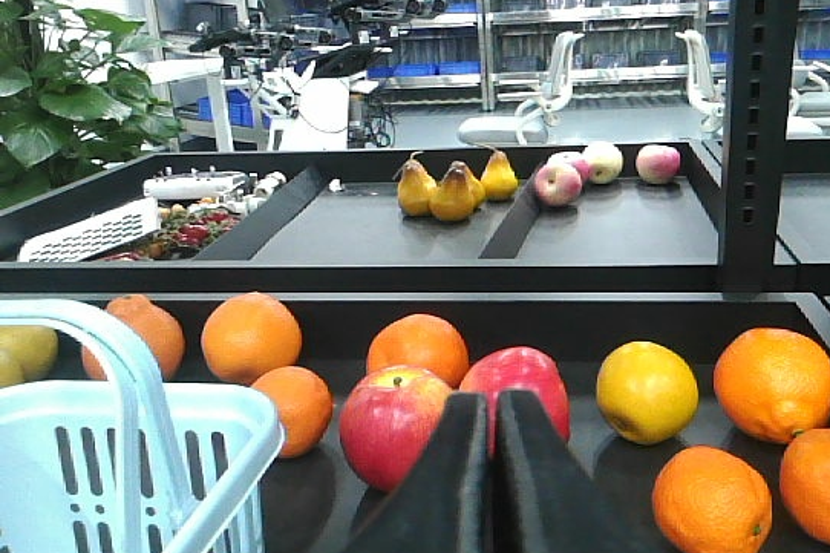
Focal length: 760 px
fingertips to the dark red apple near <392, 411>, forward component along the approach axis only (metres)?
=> Approximately 0.377 metres.
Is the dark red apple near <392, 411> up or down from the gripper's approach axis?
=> For pointing at the dark red apple near <392, 411>, the required vertical shift in gripper coordinates is down.
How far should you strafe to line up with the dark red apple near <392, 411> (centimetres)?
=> 6.6 centimetres to the left to line up with the dark red apple near <392, 411>.
